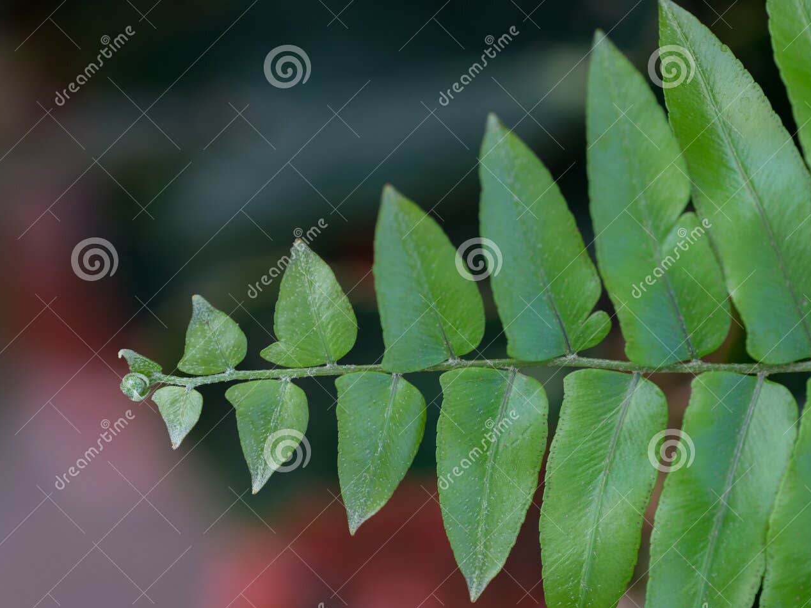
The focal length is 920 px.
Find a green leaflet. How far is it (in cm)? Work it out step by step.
Location: (648, 220)
Opposite edges: (598, 33), (682, 358)
Size in pixels = sqrt((682 - 598)^2 + (358 - 33)^2) = 336 px
Actual size: about 3.5 cm
Distance from the camera = focal length * actual size / size in pixels = 920 * 3.5 / 336 = 9.6 cm
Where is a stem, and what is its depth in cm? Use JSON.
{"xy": [557, 361], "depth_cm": 10.0}
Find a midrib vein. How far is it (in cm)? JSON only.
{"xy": [749, 189], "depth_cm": 9.5}
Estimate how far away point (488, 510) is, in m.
0.098
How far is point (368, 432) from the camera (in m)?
0.098
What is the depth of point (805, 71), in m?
0.093
